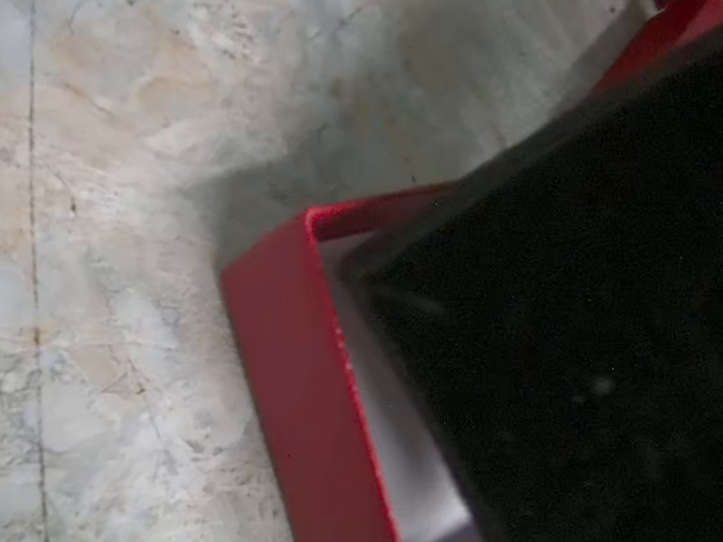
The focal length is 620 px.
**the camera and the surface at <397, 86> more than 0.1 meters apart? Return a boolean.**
true

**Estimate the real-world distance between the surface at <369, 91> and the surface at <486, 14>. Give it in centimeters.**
5.5 centimeters

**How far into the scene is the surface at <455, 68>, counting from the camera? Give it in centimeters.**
18.6 centimeters

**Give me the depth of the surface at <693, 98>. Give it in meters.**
0.107 meters

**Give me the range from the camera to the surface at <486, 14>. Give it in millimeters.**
200 millimeters

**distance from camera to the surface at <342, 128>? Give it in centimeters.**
15.6 centimeters

